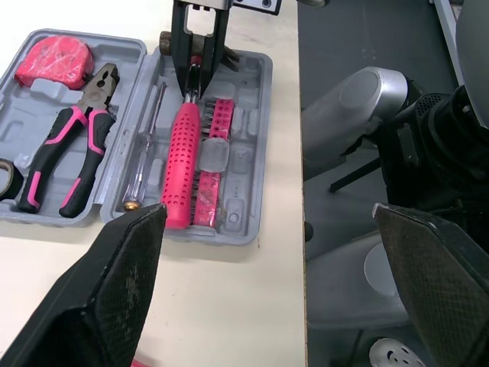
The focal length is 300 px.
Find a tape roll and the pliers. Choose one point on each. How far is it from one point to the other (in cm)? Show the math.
Tape roll: at (11, 191), depth ≈ 23.3 cm
Pliers: at (90, 112), depth ≈ 25.8 cm
Difference in the image plane ≈ 8.3 cm
Depth difference = 25.8 − 23.3 = 2.5 cm
Distance = √(difference in the image plane² + depth difference²) = √(8.3² + 2.5²) = 8.7 cm
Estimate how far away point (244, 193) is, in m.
0.25
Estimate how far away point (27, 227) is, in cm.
23.5
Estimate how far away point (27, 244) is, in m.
0.23
